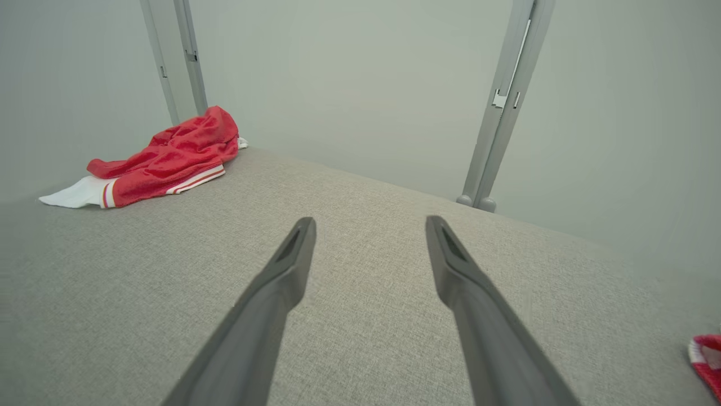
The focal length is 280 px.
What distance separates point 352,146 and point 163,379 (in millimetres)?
676

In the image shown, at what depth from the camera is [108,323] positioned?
21.7 cm

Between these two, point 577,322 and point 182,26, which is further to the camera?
point 182,26

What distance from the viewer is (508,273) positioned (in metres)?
0.285

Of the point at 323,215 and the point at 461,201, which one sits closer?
the point at 323,215

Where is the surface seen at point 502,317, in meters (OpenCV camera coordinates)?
(0.034, 0.027, 0.065)

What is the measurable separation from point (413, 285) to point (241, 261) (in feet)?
0.552

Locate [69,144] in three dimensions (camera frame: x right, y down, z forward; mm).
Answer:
(-749, -150, 681)

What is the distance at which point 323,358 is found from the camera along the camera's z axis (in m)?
0.199

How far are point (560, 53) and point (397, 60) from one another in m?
0.324

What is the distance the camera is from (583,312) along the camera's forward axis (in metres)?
0.249

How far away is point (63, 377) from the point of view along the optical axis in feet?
0.607

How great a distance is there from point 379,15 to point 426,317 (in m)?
0.643

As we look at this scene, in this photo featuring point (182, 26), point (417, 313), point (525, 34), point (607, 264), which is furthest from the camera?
point (182, 26)

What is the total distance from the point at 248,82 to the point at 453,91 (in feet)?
2.038

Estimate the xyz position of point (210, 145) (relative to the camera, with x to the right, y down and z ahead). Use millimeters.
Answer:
(-242, -92, 447)

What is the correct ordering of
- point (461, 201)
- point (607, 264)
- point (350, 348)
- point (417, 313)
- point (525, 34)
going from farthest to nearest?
point (461, 201) → point (525, 34) → point (607, 264) → point (417, 313) → point (350, 348)

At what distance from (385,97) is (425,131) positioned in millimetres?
131

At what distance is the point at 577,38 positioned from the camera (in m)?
0.491

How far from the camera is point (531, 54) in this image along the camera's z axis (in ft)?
1.746

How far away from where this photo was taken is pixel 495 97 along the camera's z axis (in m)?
0.584

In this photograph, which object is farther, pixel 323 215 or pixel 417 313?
pixel 323 215

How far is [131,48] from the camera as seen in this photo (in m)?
0.754
